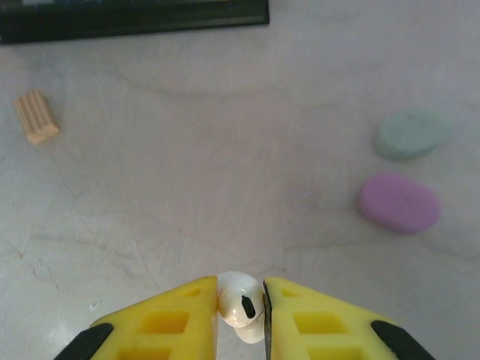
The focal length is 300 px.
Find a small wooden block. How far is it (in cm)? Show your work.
Pixel: (37, 115)
Endpoints: (21, 122), (50, 110)
Size in pixels = √((50 - 21)² + (122 - 110)²) = 31 px
Real size ≈ 3.2 cm
Depth = focal length × real size / size in pixels = 300 × 3.2 / 31 = 31.0 cm
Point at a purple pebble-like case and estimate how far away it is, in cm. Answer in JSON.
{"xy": [397, 203], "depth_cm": 23.1}
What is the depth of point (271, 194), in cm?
27.0
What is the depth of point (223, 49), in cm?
35.0
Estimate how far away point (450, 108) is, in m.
0.290
